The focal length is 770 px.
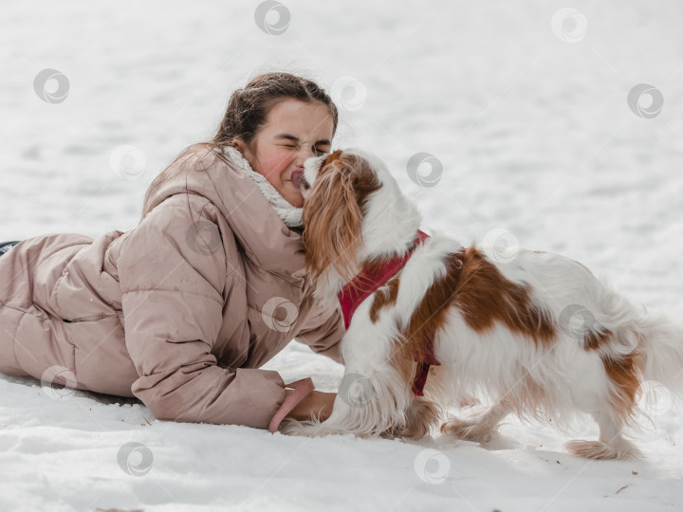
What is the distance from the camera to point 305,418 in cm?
287

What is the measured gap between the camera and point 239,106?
10.5 ft

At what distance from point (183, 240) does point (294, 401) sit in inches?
27.5

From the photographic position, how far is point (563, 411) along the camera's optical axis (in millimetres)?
2731

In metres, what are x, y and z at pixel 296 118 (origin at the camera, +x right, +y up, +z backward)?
(-0.18, 0.54, -3.05)

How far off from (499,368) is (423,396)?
407 mm

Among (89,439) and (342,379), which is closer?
(89,439)

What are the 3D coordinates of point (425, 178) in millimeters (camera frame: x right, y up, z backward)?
(770, 709, -7086)

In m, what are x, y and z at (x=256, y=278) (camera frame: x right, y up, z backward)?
(-0.33, -0.09, -2.99)

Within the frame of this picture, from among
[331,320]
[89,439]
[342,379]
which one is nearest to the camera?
[89,439]

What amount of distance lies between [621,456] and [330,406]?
41.2 inches

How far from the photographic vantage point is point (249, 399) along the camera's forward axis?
8.79 feet

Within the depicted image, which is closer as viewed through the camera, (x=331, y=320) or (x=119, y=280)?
(x=119, y=280)

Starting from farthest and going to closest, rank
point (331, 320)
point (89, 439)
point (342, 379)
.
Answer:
point (331, 320)
point (342, 379)
point (89, 439)

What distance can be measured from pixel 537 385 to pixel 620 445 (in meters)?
0.36

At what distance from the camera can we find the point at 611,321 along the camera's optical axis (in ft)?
8.66

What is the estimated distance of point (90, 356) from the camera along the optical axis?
115 inches

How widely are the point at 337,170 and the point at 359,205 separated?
0.15 metres

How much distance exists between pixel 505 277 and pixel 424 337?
0.35 meters

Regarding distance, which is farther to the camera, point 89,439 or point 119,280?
point 119,280

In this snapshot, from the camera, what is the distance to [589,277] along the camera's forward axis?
2.70 meters

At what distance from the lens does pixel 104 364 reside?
2.89 metres

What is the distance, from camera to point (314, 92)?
10.3 feet
